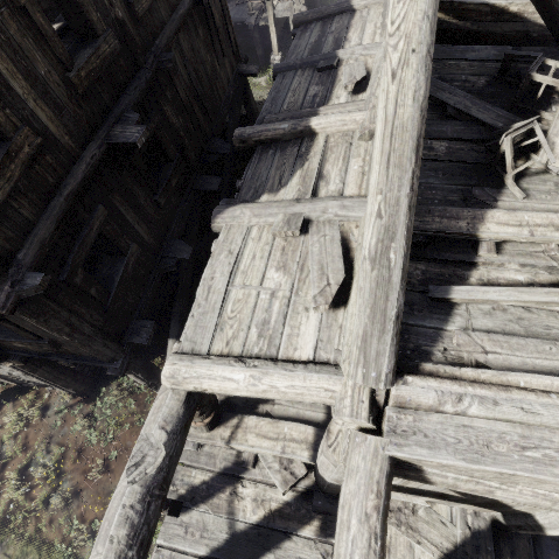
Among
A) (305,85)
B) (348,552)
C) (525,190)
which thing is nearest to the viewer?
(348,552)

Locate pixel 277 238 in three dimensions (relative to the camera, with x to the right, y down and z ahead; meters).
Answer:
(-0.01, -0.58, 5.07)

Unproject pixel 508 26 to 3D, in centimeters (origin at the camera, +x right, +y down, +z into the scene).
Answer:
(507, -561, 737)

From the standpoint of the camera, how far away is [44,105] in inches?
200

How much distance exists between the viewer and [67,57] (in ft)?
17.3

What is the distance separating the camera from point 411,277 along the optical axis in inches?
167

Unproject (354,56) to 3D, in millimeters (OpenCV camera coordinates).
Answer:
(1471, -4374, 6820)

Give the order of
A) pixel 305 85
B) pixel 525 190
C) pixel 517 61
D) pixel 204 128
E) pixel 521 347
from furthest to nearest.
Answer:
1. pixel 204 128
2. pixel 305 85
3. pixel 517 61
4. pixel 525 190
5. pixel 521 347

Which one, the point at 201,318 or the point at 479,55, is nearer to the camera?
the point at 201,318

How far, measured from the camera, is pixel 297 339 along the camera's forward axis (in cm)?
423

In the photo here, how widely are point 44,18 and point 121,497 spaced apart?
5863 millimetres

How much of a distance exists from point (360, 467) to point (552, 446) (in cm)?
161

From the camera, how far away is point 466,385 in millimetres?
3419

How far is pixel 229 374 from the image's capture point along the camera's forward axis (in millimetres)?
4160

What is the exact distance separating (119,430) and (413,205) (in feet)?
29.2

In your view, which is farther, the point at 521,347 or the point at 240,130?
the point at 240,130

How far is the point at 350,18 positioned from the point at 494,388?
8.25m

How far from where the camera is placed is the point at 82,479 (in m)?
9.18

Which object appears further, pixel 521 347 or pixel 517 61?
pixel 517 61

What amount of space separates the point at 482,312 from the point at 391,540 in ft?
12.0

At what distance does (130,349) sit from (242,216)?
3.79 meters

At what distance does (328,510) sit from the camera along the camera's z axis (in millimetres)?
5867

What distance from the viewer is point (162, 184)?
310 inches
